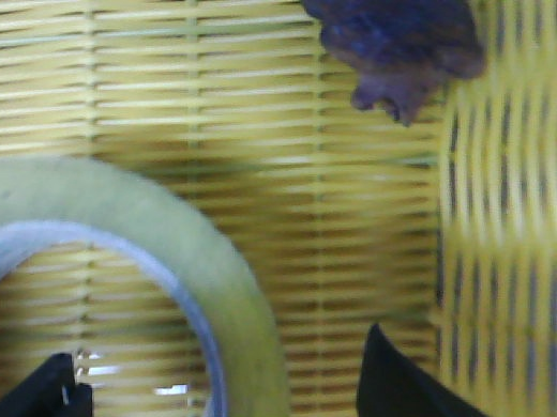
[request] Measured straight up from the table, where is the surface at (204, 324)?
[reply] about 48 mm
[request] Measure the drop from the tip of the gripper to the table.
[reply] about 49 mm
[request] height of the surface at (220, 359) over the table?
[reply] about 48 mm
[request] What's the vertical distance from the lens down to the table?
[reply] about 165 mm
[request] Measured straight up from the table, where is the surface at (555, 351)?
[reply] about 37 mm
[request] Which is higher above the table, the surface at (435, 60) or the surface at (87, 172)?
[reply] the surface at (87, 172)
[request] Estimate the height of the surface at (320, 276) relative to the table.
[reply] about 0 mm
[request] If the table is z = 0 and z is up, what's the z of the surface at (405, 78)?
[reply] about 22 mm
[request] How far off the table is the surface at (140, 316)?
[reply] about 0 mm
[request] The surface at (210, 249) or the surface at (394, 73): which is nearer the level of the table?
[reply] the surface at (394, 73)
